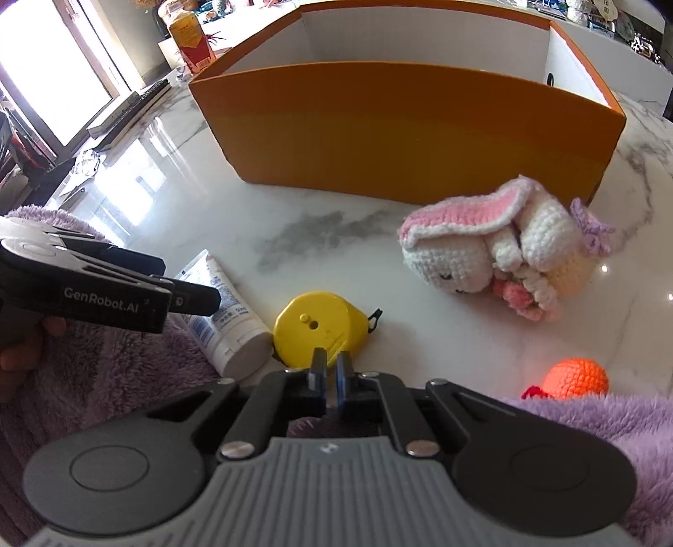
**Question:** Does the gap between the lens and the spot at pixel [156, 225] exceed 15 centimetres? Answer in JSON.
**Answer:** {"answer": true}

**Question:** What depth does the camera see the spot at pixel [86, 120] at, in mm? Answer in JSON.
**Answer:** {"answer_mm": 1725}

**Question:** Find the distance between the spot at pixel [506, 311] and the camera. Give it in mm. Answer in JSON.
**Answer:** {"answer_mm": 183}

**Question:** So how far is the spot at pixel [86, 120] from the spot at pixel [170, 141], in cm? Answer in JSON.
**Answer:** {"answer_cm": 249.2}

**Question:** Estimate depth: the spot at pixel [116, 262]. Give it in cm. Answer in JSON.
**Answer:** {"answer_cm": 18.6}

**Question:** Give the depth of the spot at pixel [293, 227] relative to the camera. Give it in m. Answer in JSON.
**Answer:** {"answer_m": 0.250}

